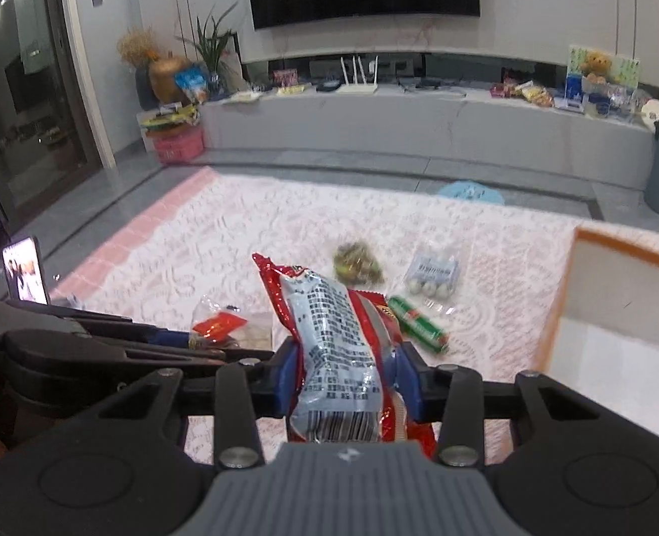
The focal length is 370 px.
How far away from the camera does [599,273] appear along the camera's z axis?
1.023 feet

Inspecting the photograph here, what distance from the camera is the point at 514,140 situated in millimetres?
1465

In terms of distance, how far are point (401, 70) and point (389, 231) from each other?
1521mm

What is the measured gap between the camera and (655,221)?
1096 millimetres

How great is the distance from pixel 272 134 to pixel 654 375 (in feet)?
6.579

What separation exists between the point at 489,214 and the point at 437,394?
51.4 cm

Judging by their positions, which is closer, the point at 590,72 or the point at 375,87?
the point at 590,72

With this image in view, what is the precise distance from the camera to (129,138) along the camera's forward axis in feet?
8.219

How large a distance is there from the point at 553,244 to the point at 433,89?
1416 millimetres

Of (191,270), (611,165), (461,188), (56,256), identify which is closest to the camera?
(191,270)

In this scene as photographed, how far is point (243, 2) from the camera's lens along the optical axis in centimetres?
174.9

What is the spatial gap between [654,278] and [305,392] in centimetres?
36.2

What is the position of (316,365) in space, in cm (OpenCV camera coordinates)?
(-0.5, 3.2, 12.4)

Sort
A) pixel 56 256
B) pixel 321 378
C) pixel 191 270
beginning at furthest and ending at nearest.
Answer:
pixel 56 256 → pixel 191 270 → pixel 321 378

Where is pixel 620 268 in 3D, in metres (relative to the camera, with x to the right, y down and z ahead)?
(0.286, 0.002, 0.293)

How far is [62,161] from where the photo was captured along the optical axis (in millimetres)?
2252

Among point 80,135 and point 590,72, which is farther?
point 80,135

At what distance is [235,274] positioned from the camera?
51.2 centimetres

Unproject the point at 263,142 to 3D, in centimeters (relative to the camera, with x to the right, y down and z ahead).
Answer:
(-37.4, -70.3, 202.6)

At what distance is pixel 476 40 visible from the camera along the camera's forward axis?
57.41 inches

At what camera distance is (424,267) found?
0.443 m

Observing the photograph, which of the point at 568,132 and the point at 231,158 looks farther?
the point at 231,158

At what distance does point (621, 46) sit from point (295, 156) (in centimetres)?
177.3
